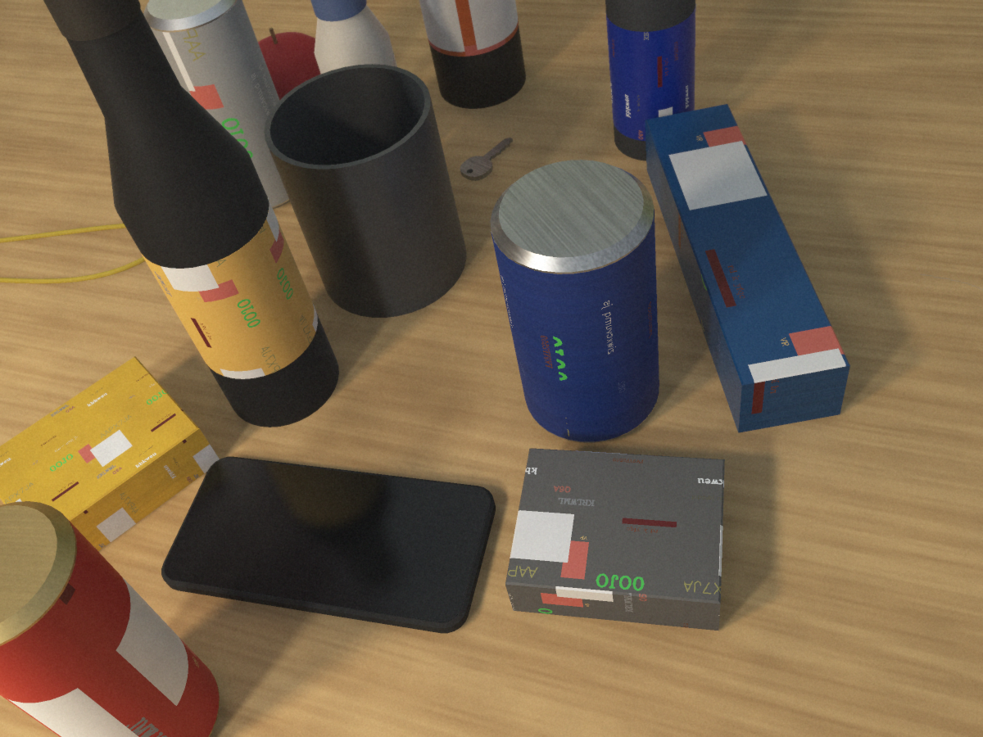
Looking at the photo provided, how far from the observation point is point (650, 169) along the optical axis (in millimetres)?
563

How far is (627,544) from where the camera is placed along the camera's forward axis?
39.5cm

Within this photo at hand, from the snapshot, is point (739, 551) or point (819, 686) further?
point (739, 551)

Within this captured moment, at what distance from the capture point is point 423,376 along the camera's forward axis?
0.504m

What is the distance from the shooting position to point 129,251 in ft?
1.985

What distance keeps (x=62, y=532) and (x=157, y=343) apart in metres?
0.254

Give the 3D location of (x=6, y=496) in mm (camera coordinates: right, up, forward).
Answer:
(-228, -60, 456)

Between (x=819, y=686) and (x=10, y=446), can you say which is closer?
(x=819, y=686)

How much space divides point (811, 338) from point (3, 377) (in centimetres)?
43.7

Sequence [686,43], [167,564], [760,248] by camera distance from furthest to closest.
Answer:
[686,43], [760,248], [167,564]

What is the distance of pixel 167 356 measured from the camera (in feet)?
1.776

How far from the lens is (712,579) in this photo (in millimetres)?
380

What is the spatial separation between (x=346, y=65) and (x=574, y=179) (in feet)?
0.694

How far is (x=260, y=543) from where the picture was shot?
44.4 centimetres

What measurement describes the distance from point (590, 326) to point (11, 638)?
233 millimetres

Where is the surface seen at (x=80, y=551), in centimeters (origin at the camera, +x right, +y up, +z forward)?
(-13.2, -5.9, 31.1)

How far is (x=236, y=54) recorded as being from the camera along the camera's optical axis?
53.1 cm

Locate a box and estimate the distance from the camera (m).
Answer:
[106, 454], 0.463 m
